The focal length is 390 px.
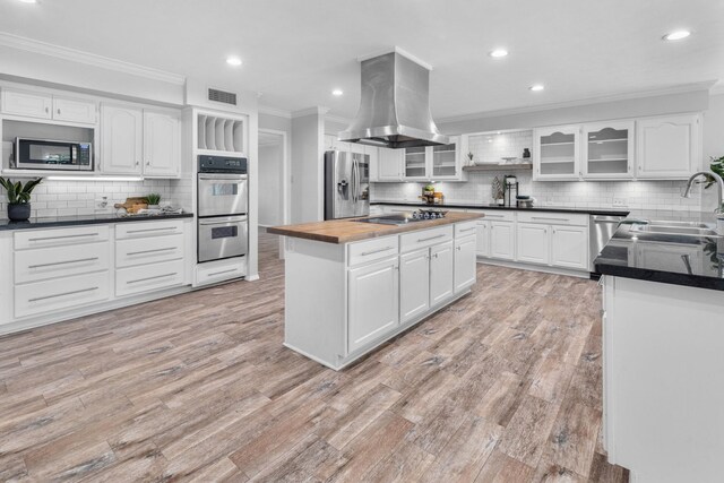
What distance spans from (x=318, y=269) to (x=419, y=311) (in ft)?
3.67

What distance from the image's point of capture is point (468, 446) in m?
1.83

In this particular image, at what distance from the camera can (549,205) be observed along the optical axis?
6.02 m

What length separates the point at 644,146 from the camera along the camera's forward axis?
195 inches

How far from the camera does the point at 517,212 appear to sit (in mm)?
5668

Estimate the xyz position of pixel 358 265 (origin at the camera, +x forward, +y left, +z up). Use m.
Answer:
(2.62, 0.03, -0.16)

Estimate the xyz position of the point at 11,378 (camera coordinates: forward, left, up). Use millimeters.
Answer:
(2459, 2236, -874)

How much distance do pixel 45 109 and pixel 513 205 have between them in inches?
236

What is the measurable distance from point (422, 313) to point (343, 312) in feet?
3.70

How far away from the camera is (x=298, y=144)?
21.0 feet

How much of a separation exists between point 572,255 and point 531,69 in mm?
2551

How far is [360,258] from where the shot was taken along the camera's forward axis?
2.64 m

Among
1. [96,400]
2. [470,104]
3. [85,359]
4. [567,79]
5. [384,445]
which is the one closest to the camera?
[384,445]

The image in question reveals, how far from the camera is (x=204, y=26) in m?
3.02

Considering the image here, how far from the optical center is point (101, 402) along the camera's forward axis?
2.19 meters

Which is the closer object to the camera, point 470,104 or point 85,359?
point 85,359

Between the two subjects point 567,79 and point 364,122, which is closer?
point 364,122

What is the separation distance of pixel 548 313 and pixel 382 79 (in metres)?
2.75

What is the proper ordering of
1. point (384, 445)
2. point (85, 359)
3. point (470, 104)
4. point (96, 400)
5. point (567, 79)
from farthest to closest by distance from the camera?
point (470, 104), point (567, 79), point (85, 359), point (96, 400), point (384, 445)

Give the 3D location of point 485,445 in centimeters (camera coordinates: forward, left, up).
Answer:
(183, -59, -97)

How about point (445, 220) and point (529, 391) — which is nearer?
point (529, 391)

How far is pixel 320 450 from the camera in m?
1.79

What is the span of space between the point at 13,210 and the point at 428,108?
13.0 ft
